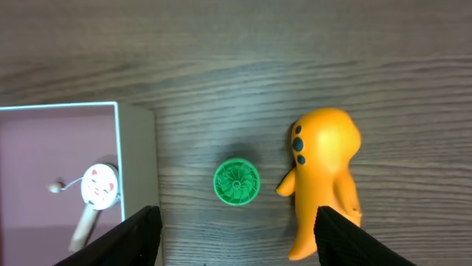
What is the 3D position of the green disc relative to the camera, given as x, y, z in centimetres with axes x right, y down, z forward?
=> 0.3, 5.3, 25.6
